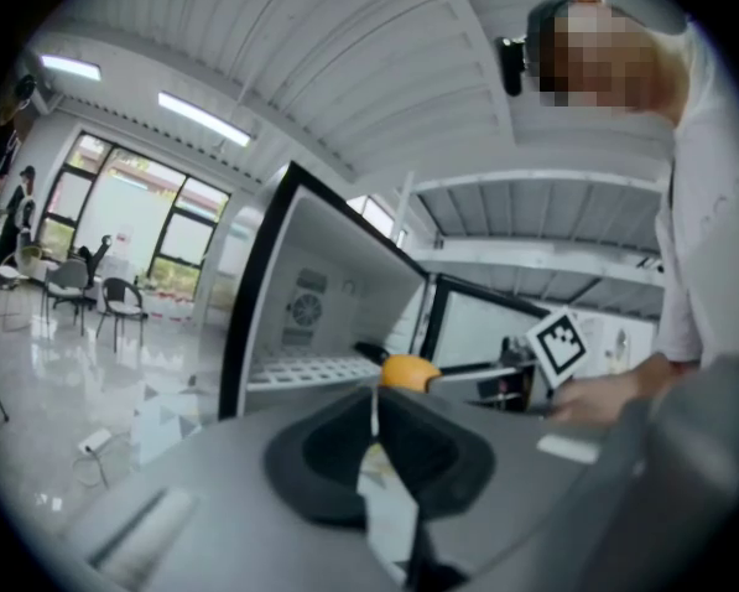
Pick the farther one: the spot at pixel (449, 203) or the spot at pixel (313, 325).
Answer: the spot at pixel (449, 203)
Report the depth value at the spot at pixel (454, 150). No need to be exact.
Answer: approximately 143 centimeters
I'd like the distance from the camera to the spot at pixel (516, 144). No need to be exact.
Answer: approximately 104 centimeters
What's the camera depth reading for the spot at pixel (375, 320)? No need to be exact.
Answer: approximately 53 centimeters
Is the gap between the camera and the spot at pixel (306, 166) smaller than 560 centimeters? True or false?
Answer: true
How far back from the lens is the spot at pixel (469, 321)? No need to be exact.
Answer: approximately 44 centimeters
